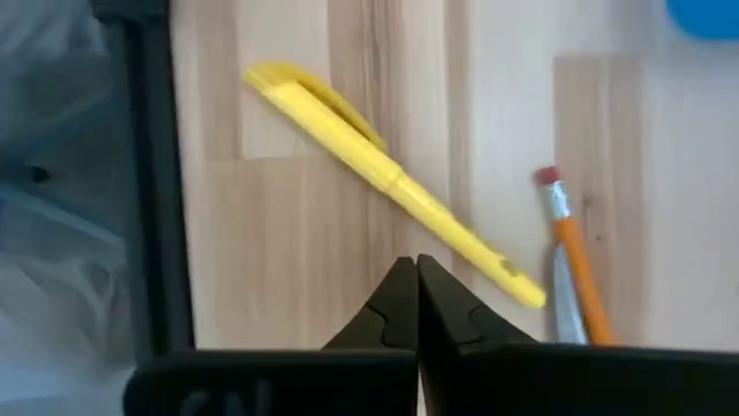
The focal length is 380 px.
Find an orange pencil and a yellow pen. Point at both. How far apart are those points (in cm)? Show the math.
Orange pencil: pixel (547, 175), depth ≈ 14.0 cm
Yellow pen: pixel (293, 90), depth ≈ 12.3 cm
Difference across the image ≈ 9.6 cm
Depth difference = 14.0 - 12.3 = 1.7 cm
Total distance = √(difference across the image² + depth difference²) = √(9.6² + 1.7²) = 9.7 cm
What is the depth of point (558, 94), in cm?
14.1
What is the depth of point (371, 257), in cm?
13.6
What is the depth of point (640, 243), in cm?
14.9
